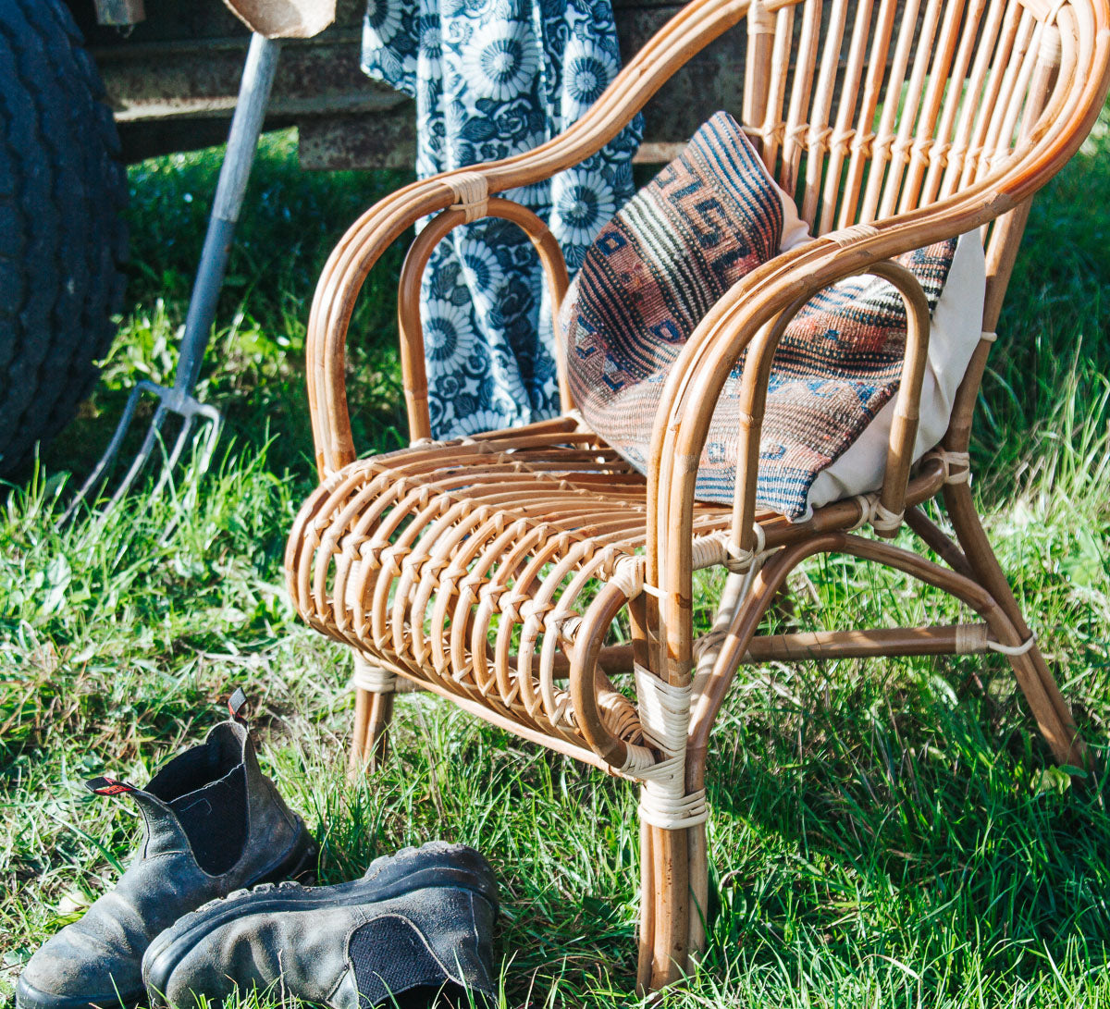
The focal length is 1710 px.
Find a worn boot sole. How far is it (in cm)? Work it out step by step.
Location: (302, 898)
Edge pixels: (149, 948), (485, 868)
Apparent span = √((485 - 149)² + (948 - 868)²) = 345 px
Actual span ≈ 32.1 cm
Distance = focal length × actual span / apparent span = 1710 × 32.1 / 345 = 159.1 cm
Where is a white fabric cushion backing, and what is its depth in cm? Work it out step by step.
Location: (933, 387)
Edge pixels: (811, 509), (984, 255)
Apparent span = √((984 - 811)² + (509 - 255)²) = 307 px
Actual span ≈ 29.9 cm
Distance = focal length × actual span / apparent span = 1710 × 29.9 / 307 = 166.5 cm
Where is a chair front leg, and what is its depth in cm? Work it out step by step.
Location: (670, 826)
Edge pixels: (643, 599), (676, 979)
Apparent span = √((676 - 643)² + (979 - 599)²) = 381 px
Actual span ≈ 34.2 cm
Distance = focal length × actual span / apparent span = 1710 × 34.2 / 381 = 153.5 cm
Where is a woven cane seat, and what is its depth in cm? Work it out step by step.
Location: (479, 564)
Edge pixels: (289, 574), (722, 550)
Apparent span = √((722 - 289)² + (574 - 550)²) = 434 px
Actual span ≈ 40.5 cm
Distance = focal length × actual span / apparent span = 1710 × 40.5 / 434 = 159.6 cm
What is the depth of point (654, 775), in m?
1.52
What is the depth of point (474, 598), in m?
1.54
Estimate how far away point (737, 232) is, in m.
1.87
